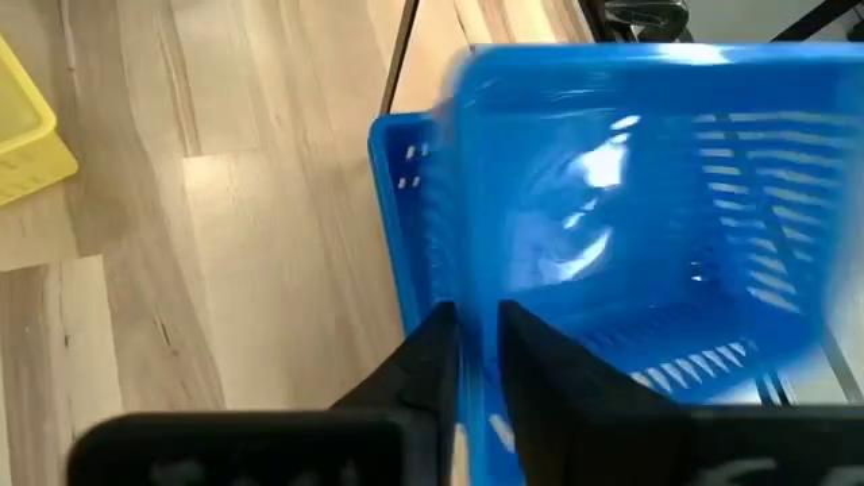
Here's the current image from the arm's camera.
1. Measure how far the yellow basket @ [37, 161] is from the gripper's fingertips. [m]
0.215
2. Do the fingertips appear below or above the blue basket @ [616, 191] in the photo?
Below
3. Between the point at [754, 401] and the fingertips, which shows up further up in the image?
The fingertips
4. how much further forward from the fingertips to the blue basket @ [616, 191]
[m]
0.078
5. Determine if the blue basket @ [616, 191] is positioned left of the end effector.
Nope
